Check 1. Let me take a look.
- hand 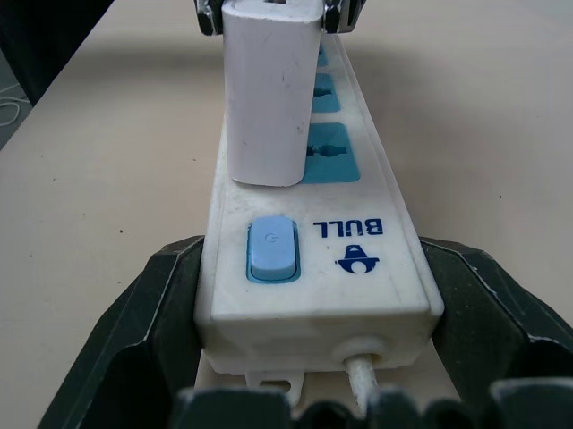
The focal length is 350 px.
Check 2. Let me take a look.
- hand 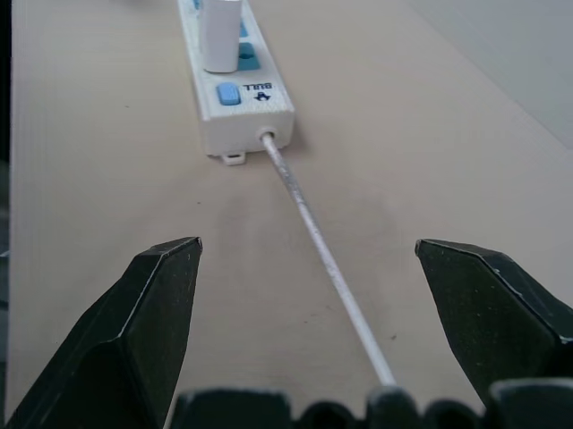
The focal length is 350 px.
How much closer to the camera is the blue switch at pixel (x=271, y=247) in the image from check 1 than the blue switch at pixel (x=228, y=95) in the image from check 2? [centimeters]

13.6 centimeters

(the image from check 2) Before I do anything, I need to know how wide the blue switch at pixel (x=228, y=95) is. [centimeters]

1.4 centimeters

